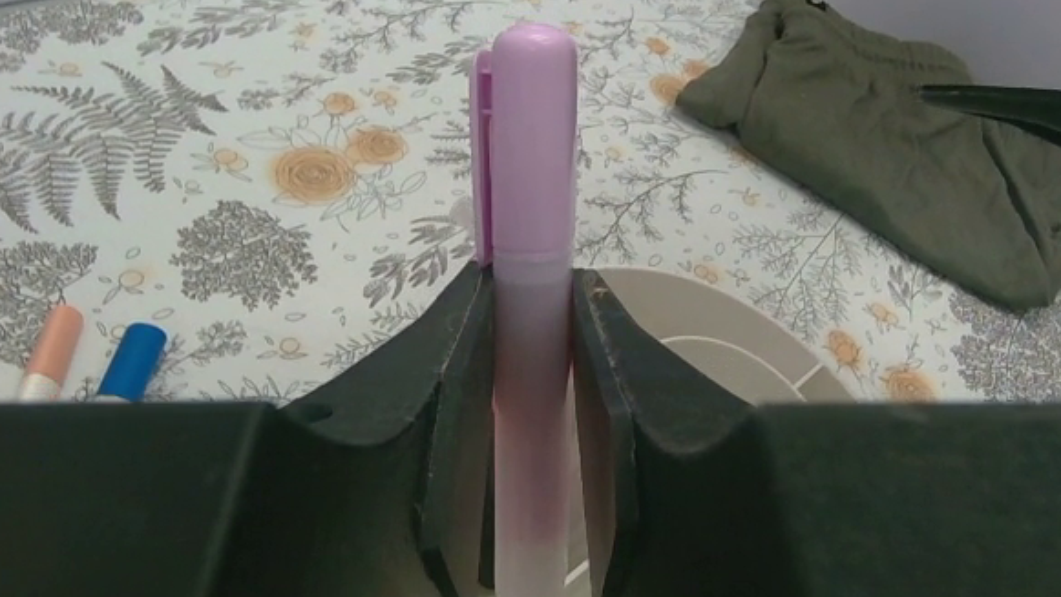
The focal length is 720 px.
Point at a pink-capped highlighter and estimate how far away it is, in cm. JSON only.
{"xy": [523, 79], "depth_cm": 12.2}
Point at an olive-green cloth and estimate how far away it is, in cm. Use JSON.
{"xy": [977, 198], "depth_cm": 47.9}
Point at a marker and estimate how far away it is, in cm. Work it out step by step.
Pixel: (134, 364)
Edges: (112, 357), (151, 375)
Size in the image = sqrt((151 - 112)^2 + (375 - 357)^2) = 43 px
True size ≈ 1.5 cm
Depth = focal length * true size / size in the image = 720 * 1.5 / 43 = 25.1 cm
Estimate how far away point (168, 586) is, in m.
0.029
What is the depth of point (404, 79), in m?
0.434
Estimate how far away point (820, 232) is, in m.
0.440
